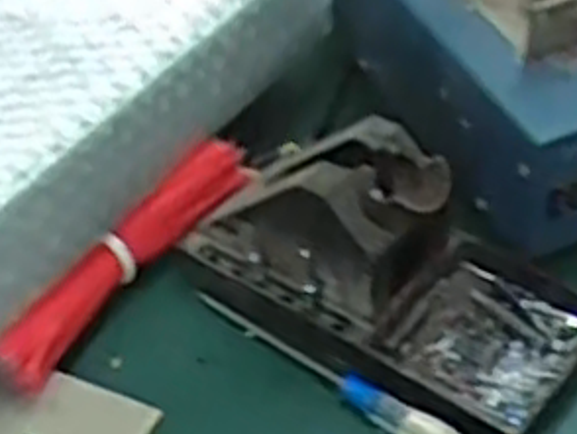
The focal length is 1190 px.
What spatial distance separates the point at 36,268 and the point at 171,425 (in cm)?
7.4

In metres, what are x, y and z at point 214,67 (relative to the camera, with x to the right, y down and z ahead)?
(-0.029, -0.060, 0.491)

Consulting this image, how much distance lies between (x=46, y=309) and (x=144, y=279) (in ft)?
0.147

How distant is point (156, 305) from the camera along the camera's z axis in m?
0.479

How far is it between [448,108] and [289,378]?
0.135 m

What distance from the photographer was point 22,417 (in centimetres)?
43.1

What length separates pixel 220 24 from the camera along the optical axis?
495 mm

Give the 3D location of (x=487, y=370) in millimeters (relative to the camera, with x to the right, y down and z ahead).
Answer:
(75, 57, 440)

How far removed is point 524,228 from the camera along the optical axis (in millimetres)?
482

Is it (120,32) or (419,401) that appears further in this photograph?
(120,32)

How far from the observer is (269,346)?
18.08 inches

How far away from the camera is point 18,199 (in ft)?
1.391

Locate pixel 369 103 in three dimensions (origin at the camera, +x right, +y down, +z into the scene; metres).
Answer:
(0.040, -0.055, 0.580)

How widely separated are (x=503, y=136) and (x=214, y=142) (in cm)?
12.1

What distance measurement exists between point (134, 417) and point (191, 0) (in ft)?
0.588

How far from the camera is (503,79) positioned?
46.3 centimetres

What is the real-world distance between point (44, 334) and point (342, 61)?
0.227 meters

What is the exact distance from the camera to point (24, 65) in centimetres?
49.2

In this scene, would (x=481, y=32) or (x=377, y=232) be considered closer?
(x=377, y=232)

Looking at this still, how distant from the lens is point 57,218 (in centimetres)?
44.0

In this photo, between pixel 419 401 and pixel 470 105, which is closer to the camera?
pixel 419 401
